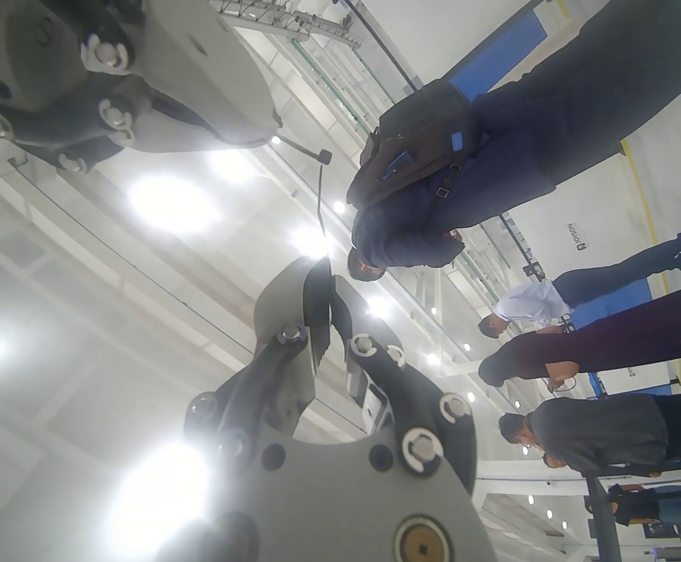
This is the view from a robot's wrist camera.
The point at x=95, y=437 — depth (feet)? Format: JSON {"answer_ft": 9.3}
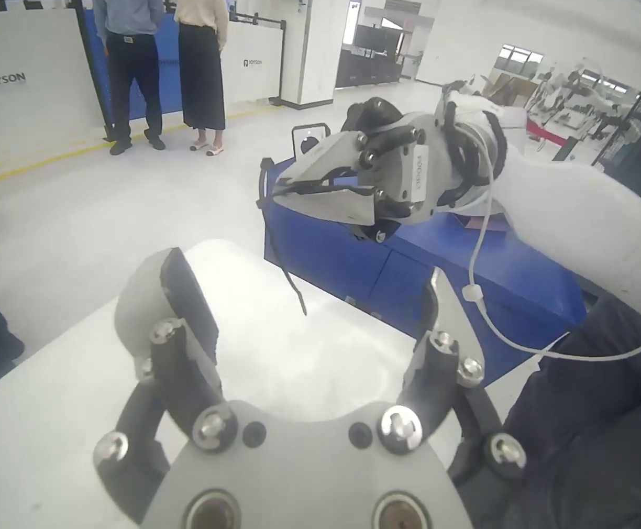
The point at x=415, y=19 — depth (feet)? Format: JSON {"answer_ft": 16.5}
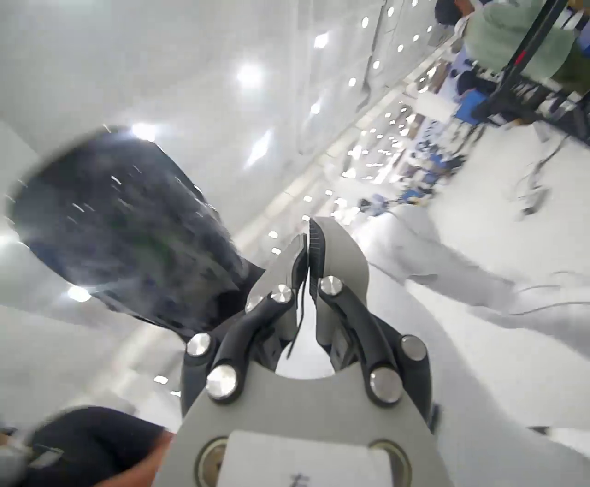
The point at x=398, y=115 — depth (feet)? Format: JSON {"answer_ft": 17.8}
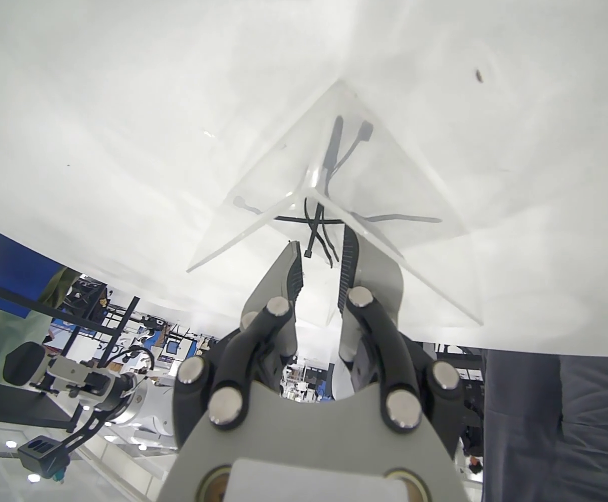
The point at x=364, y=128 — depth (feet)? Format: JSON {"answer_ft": 0.2}
